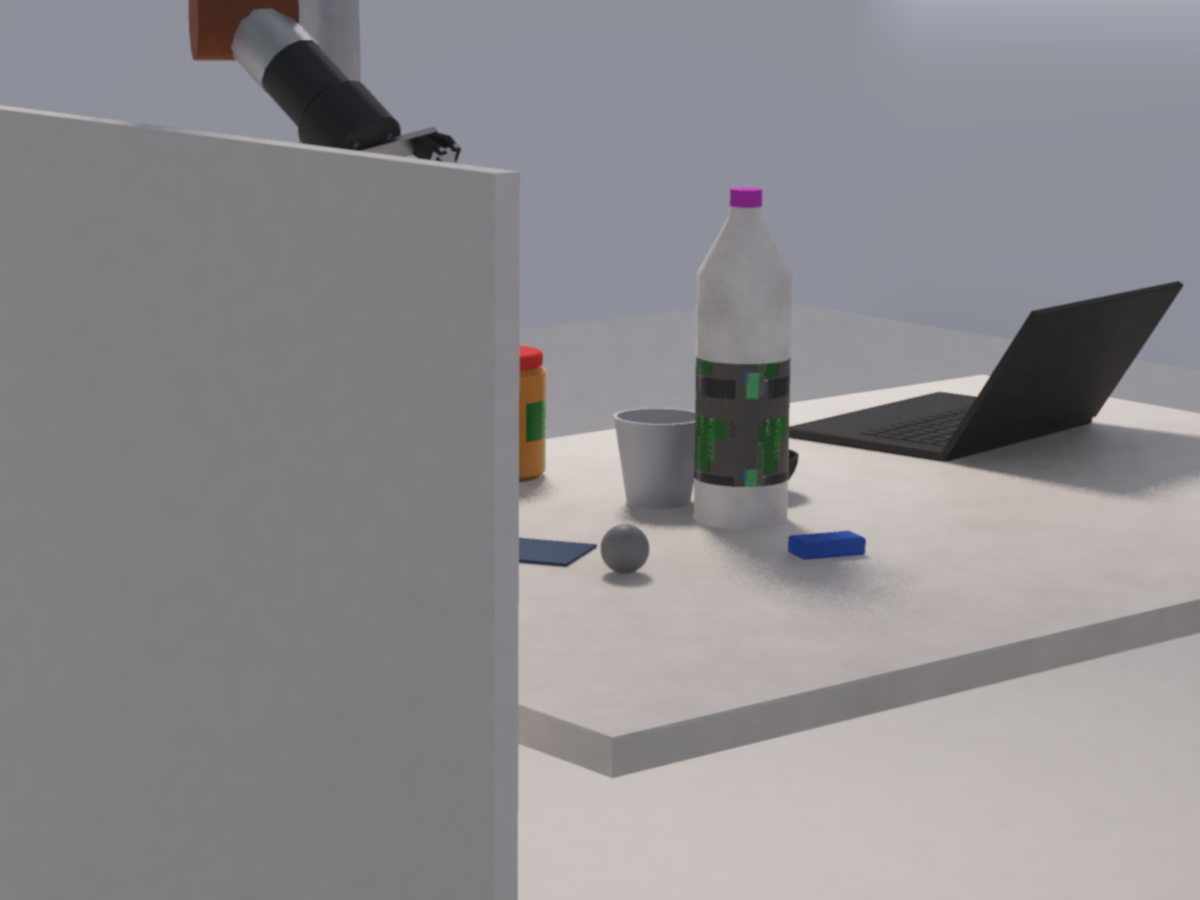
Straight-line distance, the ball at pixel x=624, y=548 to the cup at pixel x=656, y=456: 1ft.
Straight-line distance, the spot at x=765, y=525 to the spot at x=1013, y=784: 5ft.
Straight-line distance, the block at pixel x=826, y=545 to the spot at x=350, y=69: 2ft.
